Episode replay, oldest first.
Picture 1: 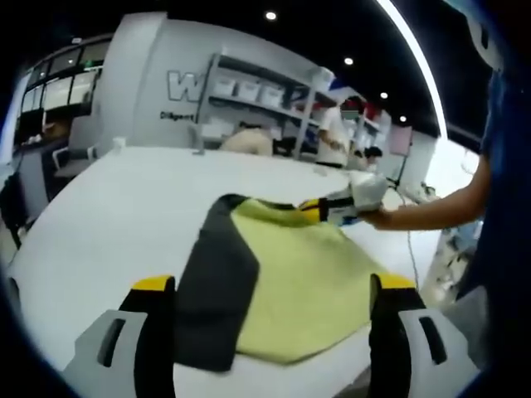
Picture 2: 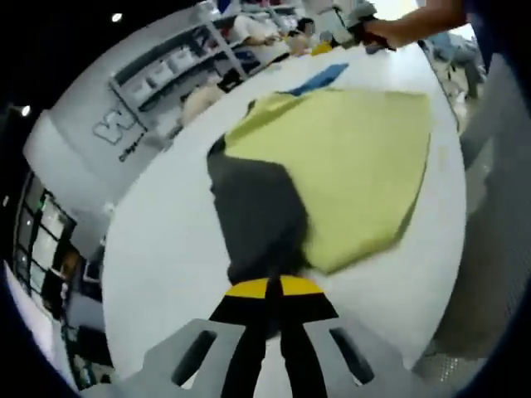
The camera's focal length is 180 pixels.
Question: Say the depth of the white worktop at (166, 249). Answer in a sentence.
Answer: Along the camera's viewing axis, the white worktop at (166, 249) is 10 inches out.

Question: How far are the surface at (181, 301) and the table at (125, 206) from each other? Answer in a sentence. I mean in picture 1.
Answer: The direct distance between the surface at (181, 301) and the table at (125, 206) works out to 11 inches.

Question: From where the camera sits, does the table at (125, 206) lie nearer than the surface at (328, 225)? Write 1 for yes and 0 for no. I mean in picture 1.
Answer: 1

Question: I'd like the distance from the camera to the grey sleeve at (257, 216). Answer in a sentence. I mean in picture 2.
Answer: In camera coordinates, the grey sleeve at (257, 216) has a depth of 8 inches.

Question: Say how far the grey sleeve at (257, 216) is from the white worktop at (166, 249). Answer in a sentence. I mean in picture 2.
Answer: The distance of the grey sleeve at (257, 216) from the white worktop at (166, 249) is about 8 inches.

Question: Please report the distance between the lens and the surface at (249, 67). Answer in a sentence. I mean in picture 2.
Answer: Along the camera's viewing axis, the surface at (249, 67) is 90 inches out.

